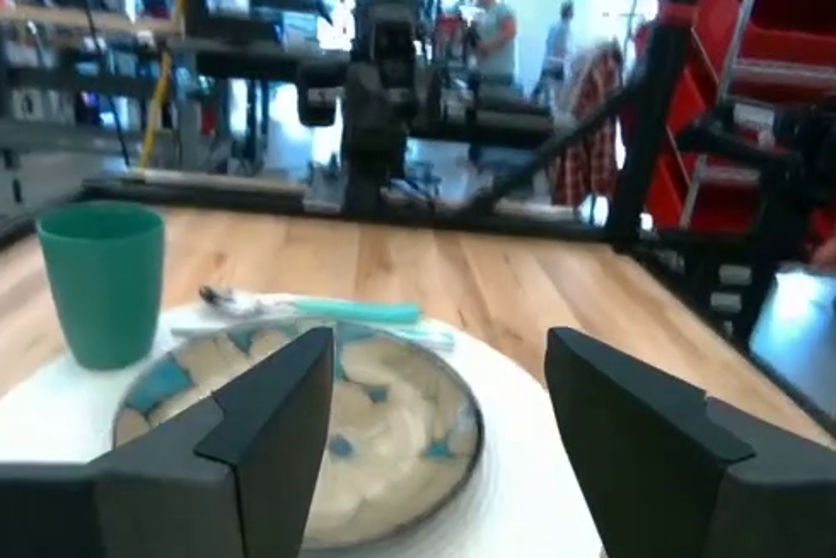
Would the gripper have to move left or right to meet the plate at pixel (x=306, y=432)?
Left.

